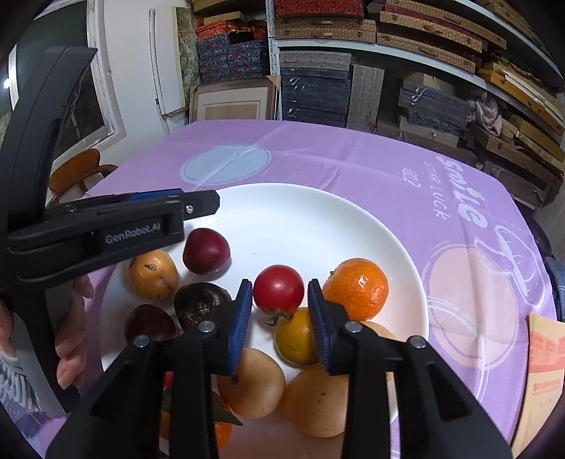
Does the camera see the spot at [380, 340] from a shorter distance than the orange located at [356, 289]? Reply YES or NO.
Answer:
YES
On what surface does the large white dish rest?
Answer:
The white dish is on a table with a purple covering.
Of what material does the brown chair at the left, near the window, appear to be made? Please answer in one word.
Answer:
Wood
How distant is the tomato located at [278, 289] from the orange located at [356, 289]?
Answer:
1.9 in
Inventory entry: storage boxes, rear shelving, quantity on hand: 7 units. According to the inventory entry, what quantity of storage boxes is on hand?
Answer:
7 units
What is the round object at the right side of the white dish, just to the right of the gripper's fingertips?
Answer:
An orange-coloured fruit
